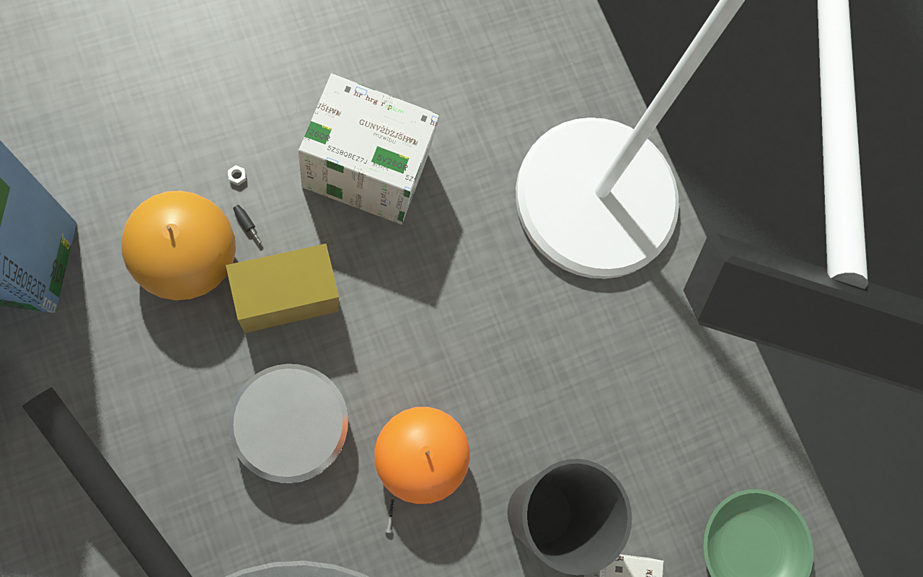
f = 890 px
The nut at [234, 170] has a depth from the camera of 70 cm.
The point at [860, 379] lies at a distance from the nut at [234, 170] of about 132 cm.
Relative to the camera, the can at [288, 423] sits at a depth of 64 cm.
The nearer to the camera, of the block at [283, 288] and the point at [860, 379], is the block at [283, 288].
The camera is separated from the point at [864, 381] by 162 cm.
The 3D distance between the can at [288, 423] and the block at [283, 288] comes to 10 cm.
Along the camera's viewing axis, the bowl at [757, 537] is 70 cm out.
